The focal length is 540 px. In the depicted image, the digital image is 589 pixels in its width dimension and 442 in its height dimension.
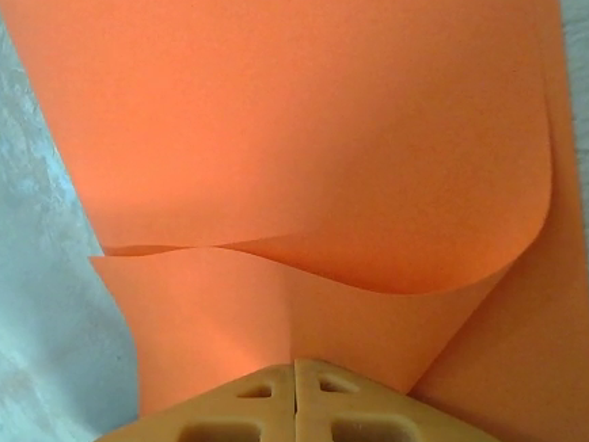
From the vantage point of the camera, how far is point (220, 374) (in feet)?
0.369

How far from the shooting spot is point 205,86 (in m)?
0.079

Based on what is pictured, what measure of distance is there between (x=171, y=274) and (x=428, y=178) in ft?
0.211

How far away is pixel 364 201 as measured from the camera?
0.070 metres

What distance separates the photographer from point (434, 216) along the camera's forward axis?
6.4 centimetres

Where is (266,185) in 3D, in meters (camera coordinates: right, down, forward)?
(-0.004, -0.005, 0.081)

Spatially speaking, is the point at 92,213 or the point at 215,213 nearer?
the point at 215,213

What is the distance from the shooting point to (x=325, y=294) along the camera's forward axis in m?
0.082

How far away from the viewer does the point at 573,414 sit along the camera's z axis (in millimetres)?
63

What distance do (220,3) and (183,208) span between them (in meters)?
0.040

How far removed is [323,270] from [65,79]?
0.065 meters

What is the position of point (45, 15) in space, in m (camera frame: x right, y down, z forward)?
(-0.047, -0.039, 0.098)

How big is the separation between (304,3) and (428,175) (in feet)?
0.082

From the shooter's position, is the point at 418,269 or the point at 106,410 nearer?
the point at 418,269

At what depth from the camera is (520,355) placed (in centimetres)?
6.4

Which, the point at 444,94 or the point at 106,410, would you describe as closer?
the point at 444,94

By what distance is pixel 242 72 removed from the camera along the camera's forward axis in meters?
0.073
